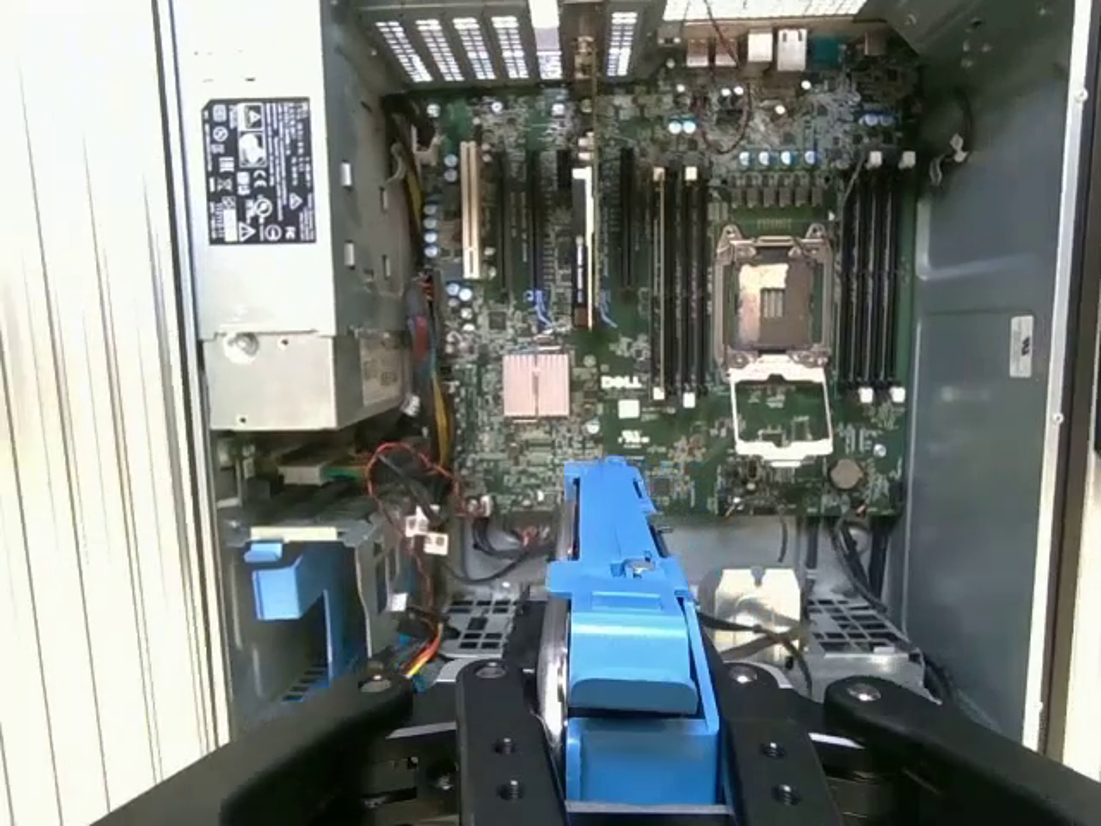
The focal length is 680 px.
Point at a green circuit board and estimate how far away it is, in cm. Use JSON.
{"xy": [750, 136], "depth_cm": 43.7}
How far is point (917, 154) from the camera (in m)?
0.432
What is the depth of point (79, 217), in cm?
47.4
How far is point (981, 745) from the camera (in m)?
0.097
